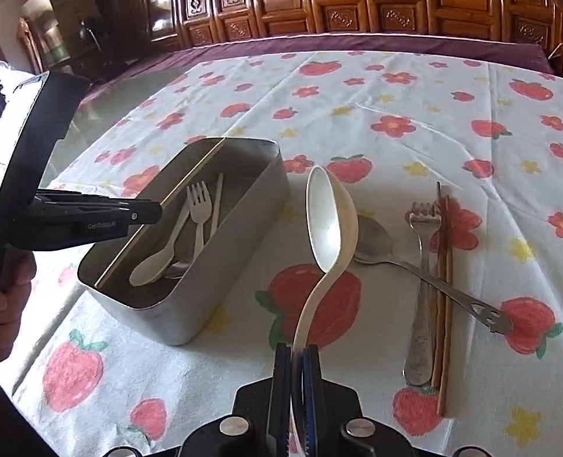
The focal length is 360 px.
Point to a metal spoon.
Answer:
(375, 242)

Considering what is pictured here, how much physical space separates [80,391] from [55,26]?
6.725 ft

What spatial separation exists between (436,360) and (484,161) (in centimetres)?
24.3

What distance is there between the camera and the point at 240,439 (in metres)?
0.070

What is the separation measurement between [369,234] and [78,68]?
75.58 inches

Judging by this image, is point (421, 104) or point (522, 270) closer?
point (522, 270)

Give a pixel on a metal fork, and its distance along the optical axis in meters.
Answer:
(422,283), 0.256 meters

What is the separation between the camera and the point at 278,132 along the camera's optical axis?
1.540 feet

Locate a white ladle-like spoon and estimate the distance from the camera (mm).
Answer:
(328, 224), 168 mm

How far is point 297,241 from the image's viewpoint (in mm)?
318

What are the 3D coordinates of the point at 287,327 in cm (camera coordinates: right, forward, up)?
(0.4, 25.7, -7.2)

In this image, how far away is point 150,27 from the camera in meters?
1.640

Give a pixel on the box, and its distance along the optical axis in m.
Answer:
(234, 248), 0.291 m

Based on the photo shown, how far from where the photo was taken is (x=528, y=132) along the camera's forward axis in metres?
0.370

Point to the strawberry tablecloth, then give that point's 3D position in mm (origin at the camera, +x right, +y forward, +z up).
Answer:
(562,166), at (318, 316, 82)

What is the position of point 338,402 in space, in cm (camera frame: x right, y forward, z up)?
(1.5, 8.7, -4.6)

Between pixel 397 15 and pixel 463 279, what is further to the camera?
pixel 397 15

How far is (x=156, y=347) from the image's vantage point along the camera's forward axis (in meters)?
0.269

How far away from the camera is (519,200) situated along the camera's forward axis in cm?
29.3

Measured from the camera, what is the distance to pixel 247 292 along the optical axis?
289mm

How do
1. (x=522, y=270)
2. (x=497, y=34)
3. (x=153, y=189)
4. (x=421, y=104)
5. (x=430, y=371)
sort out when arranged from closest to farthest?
(x=430, y=371) → (x=522, y=270) → (x=153, y=189) → (x=421, y=104) → (x=497, y=34)

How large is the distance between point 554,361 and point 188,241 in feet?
1.095
